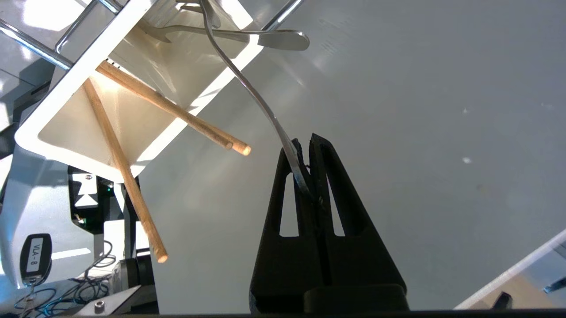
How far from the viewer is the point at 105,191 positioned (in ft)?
2.08

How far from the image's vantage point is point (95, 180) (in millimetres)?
609

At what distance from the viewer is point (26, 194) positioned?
51.1 centimetres

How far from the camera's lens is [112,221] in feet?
2.24

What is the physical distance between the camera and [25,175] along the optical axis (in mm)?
514

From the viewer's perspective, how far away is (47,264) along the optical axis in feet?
1.15

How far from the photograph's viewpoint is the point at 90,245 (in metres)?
0.62

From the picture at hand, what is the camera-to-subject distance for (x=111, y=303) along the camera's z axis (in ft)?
1.12
